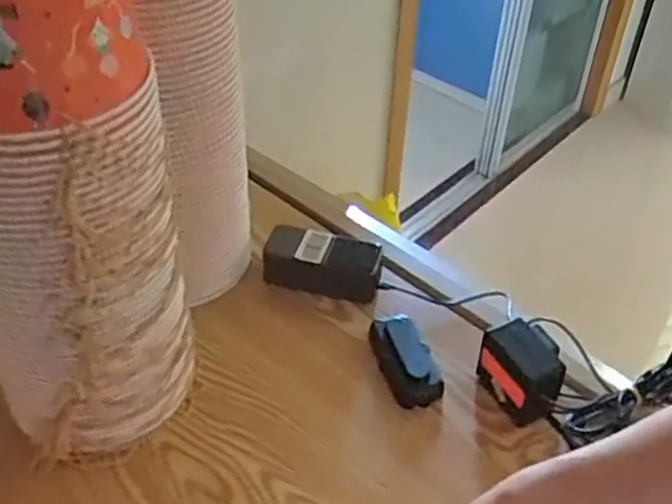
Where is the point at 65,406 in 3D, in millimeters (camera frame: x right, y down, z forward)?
(-216, 123, 638)

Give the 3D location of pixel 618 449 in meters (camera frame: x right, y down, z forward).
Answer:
(0.172, 0.119, 0.439)

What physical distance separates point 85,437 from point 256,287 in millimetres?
245

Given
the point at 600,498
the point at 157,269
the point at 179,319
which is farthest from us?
the point at 179,319

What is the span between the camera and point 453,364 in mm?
774

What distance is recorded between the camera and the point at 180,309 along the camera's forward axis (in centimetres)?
67.9

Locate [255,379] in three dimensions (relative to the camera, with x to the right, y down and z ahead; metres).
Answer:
(-0.077, 0.125, 0.757)

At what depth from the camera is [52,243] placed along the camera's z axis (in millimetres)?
534

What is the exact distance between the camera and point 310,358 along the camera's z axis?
783 mm

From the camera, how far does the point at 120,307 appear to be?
59.5 centimetres

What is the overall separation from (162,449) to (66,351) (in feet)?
0.495

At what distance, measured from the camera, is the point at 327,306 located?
2.747ft

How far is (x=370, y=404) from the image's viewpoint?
74.2cm

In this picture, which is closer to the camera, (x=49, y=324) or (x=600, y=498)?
(x=600, y=498)

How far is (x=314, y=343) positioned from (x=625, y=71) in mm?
2175

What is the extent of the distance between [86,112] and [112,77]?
31mm

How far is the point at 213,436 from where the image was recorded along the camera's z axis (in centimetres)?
70.9

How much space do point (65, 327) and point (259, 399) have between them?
0.221 meters

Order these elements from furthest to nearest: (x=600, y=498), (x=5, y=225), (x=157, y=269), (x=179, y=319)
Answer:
(x=179, y=319), (x=157, y=269), (x=5, y=225), (x=600, y=498)

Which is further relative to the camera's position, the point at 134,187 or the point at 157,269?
the point at 157,269

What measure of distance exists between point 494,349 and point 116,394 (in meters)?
0.346

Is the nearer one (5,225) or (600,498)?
(600,498)

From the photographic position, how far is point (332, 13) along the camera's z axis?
1954 mm
